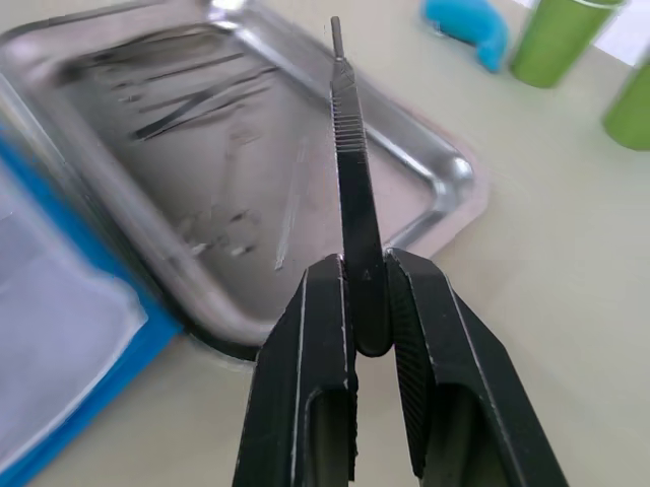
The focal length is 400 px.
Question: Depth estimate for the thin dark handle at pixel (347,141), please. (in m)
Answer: Estimated at 0.120 m.

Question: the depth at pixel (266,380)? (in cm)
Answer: Somewhere near 6.1 cm.

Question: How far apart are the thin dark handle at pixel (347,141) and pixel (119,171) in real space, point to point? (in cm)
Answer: Just about 16.8 cm.

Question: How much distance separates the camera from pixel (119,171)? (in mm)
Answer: Roughly 231 mm.

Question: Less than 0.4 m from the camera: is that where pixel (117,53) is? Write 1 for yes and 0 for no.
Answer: 1

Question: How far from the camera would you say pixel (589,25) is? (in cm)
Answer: Roughly 33.1 cm.

